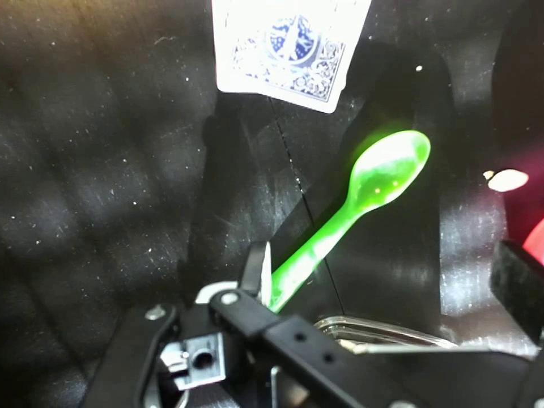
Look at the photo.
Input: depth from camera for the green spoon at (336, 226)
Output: approx. 24.2 centimetres
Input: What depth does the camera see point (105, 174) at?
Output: approx. 24.3 centimetres
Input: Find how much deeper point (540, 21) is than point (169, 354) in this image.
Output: approx. 9.8 centimetres
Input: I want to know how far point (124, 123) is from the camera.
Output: approx. 23.0 centimetres
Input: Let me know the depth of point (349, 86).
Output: approx. 21.6 centimetres
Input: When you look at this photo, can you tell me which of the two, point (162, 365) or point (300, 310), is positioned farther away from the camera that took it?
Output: point (300, 310)
